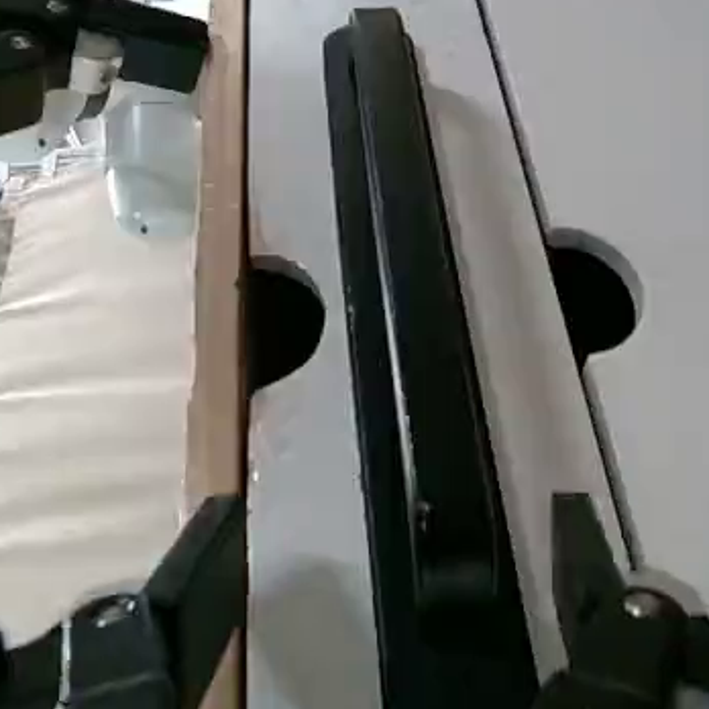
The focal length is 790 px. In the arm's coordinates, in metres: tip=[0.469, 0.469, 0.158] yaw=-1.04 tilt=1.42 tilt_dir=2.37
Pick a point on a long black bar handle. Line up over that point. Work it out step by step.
Long black bar handle: at (402, 361)
Going straight down, the gripper lands at: (498, 504)
Error right in the image ≈ -0.010 m
Error up in the image ≈ 0.029 m
Image right, in the arm's axes = (cos(yaw), sin(yaw)) = (cos(-1.04), sin(-1.04)) = (0.506, -0.862)
Image up, in the arm's axes = (-sin(yaw), cos(yaw)) = (0.862, 0.506)
Move = error right × image right + error up × image up = -0.010 × (0.506, -0.862) + 0.029 × (0.862, 0.506) = (0.020, 0.023) m
Target = tip + move = (0.469, 0.469) + (0.020, 0.023) = (0.489, 0.492) m
Distance to move = √(0.020² + 0.023²) = 0.030 m
Lined up already (within 0.02 m)? 0.030 ≥ 0.02, so no
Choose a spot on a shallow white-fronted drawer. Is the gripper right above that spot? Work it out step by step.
Shallow white-fronted drawer: at (689, 278)
Going straight down, the gripper lands at: (498, 504)
Error right in the image ≈ -0.056 m, after correcting for the viewing angle (in raw pixels, the point is right of the landing spot)
Error up in the image ≈ 0.019 m
Image right, in the arm's axes = (cos(yaw), sin(yaw)) = (cos(-1.04), sin(-1.04)) = (0.506, -0.862)
Image up, in the arm's axes = (-sin(yaw), cos(yaw)) = (0.862, 0.506)
Move = error right × image right + error up × image up = -0.056 × (0.506, -0.862) + 0.019 × (0.862, 0.506) = (-0.012, 0.058) m
Target = tip + move = (0.469, 0.469) + (-0.012, 0.058) = (0.457, 0.527) m
Distance to move = √((-0.012)² + 0.058²) = 0.059 m
Lined up (within 0.02 m)? 0.059 ≥ 0.02, so no
